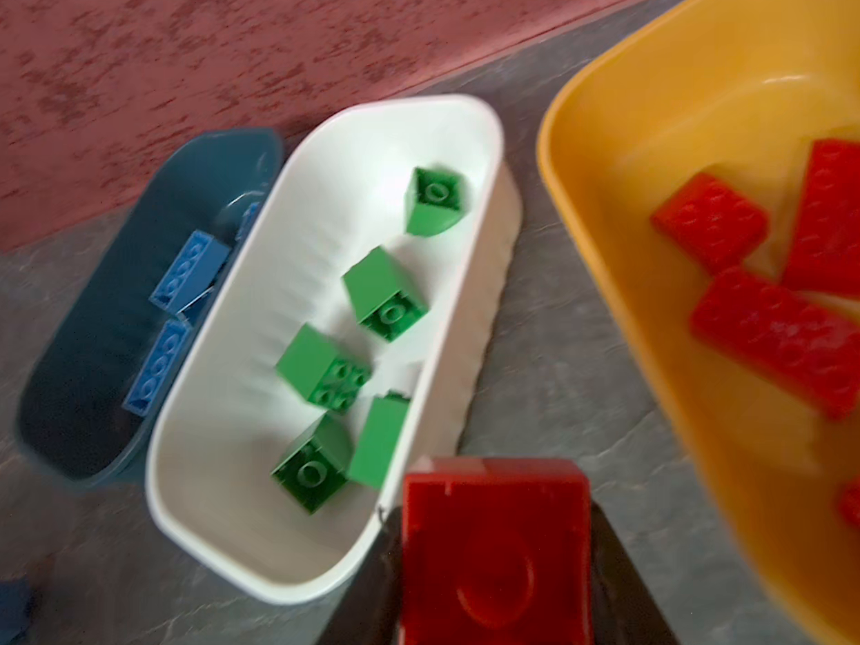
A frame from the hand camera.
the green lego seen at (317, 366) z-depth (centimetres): 26.7
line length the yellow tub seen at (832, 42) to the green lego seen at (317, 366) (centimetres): 30.9
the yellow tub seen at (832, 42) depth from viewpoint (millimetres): 226
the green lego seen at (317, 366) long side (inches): 1.9
